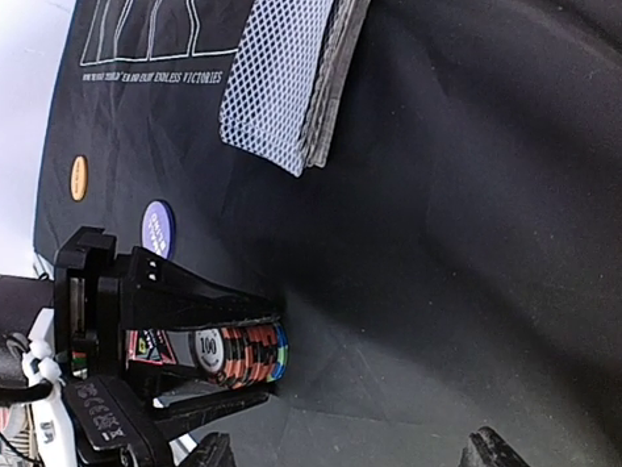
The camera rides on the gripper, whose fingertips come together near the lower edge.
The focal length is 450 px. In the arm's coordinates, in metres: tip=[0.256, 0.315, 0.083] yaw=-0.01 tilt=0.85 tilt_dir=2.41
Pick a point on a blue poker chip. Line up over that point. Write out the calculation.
Blue poker chip: at (158, 222)
Where the gripper would land: (479, 381)
Error right in the picture ≈ -0.232 m
Error up in the picture ≈ 0.073 m
Picture right, in the arm's axes = (cos(yaw), sin(yaw)) = (cos(-0.01), sin(-0.01)) = (1.000, -0.010)
Picture up, in the arm's axes = (-sin(yaw), cos(yaw)) = (0.010, 1.000)
Move = error right * picture right + error up * picture up = -0.232 * (1.000, -0.010) + 0.073 * (0.010, 1.000) = (-0.231, 0.075) m
Target = tip + move = (0.256, 0.315) + (-0.231, 0.075) = (0.025, 0.390) m
Distance to move = sqrt((-0.231)^2 + 0.075^2) = 0.243 m
Already lined up (within 0.02 m)? 0.243 >= 0.02, so no
